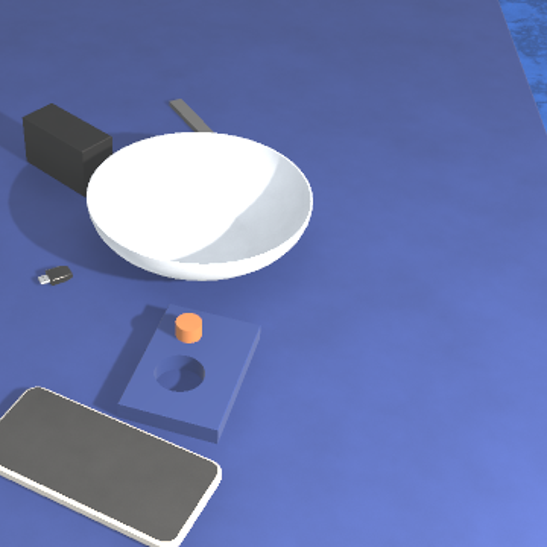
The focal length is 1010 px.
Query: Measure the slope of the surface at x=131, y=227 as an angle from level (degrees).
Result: 28 deg
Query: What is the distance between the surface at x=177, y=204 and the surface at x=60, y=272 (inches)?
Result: 4.9 in
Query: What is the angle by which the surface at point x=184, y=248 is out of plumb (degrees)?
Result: 90 deg
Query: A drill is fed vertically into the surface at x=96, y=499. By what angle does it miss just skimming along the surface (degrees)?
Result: 90 deg
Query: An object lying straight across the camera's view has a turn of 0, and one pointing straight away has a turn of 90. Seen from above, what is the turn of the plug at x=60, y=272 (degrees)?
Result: 32 deg
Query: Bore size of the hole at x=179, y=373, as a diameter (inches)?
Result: 1.3 in
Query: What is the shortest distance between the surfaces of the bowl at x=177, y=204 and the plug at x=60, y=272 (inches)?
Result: 1.4 in
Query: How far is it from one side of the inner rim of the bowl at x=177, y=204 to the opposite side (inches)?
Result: 6.7 in
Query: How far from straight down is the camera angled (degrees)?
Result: 50 deg
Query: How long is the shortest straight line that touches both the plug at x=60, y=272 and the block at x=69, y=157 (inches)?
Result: 3.7 in
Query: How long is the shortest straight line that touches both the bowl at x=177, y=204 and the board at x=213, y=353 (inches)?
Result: 0.7 in
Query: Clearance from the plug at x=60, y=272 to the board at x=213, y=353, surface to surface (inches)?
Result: 3.3 in
